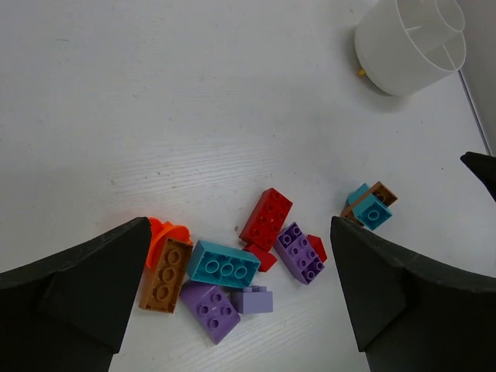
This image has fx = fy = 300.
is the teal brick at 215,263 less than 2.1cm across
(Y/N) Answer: N.
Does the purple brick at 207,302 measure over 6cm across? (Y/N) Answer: N.
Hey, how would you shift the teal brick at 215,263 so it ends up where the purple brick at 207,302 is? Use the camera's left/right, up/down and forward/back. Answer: Left 0.8cm / down 3.6cm / back 0.0cm.
